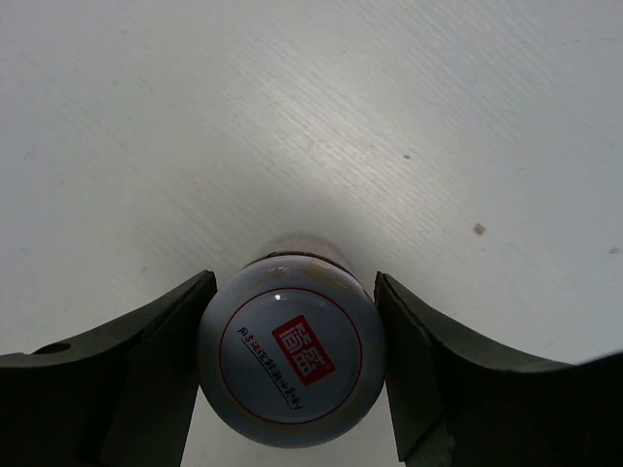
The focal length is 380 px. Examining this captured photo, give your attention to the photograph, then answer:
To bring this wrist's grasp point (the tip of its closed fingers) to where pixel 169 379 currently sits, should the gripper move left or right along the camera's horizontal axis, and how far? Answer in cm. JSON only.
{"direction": "left", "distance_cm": 3.2}

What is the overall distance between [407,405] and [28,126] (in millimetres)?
238

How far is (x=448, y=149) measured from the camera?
20.3 centimetres

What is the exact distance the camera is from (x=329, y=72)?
0.660 feet

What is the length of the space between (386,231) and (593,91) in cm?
13.0

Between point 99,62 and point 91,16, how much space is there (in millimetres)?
24

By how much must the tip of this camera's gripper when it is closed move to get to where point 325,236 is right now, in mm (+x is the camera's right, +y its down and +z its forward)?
(14, -18, 60)

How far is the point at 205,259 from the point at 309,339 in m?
0.118

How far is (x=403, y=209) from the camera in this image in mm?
207

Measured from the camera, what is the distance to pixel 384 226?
20.8 centimetres

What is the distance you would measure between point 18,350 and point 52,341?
0.022 meters

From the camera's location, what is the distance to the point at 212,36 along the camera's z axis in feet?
0.661

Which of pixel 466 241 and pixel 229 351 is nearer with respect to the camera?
pixel 229 351

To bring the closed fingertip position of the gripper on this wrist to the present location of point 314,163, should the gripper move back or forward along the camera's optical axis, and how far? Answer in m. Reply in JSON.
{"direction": "forward", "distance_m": 0.057}

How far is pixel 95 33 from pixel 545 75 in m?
0.241

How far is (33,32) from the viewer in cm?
20.5

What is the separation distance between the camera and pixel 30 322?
0.723ft

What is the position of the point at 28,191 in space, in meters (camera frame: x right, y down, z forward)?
(-0.160, -0.027, 0.213)

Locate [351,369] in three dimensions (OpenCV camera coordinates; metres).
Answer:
(0.012, 0.038, 0.112)

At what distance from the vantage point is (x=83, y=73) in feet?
0.675

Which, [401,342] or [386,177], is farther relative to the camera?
[386,177]

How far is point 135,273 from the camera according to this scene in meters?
0.215

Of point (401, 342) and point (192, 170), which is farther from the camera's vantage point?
point (192, 170)

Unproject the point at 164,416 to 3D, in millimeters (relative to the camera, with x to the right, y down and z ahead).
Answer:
(-39, 47, 99)

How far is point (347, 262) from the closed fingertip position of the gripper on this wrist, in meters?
0.067
